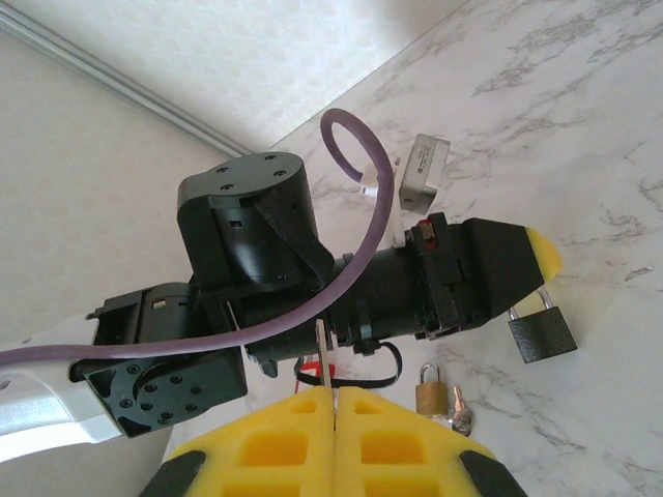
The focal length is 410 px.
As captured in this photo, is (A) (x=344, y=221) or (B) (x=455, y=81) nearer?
(B) (x=455, y=81)

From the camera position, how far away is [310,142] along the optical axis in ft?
2.413

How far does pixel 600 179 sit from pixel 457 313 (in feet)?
0.534

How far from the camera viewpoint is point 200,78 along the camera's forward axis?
0.754 metres

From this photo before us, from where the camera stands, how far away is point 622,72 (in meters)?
0.302

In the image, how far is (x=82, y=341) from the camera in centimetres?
22.0

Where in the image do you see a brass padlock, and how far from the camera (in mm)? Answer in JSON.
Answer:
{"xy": [428, 393], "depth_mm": 309}

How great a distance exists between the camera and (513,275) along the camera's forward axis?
22.4 centimetres

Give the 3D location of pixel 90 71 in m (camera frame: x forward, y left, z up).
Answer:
(0.764, 0.455, 0.341)

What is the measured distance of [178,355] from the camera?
20.5cm

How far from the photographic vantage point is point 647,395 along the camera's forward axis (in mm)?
214

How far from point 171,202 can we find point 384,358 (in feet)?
2.084

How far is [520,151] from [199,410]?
1.040ft

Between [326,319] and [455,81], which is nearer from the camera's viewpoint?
[326,319]

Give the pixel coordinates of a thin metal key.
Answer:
(324,357)

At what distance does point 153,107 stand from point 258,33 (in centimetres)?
32.4

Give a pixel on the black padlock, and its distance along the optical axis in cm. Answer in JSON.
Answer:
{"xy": [541, 333], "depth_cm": 25.8}

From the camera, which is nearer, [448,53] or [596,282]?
[596,282]

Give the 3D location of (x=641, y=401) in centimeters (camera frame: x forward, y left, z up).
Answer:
(21.5, -16.5, -7.9)

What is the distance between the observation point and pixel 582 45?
0.341 meters
